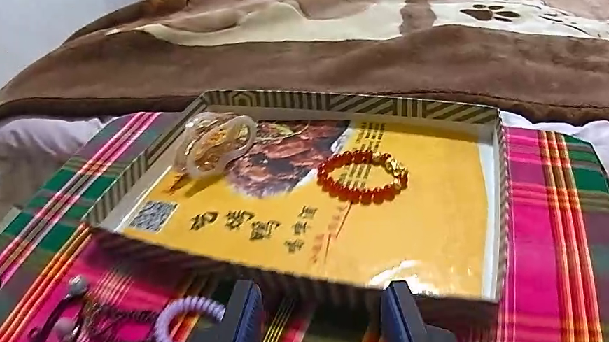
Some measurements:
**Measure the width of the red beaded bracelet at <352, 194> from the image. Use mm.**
79

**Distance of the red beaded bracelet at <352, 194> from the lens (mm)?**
357

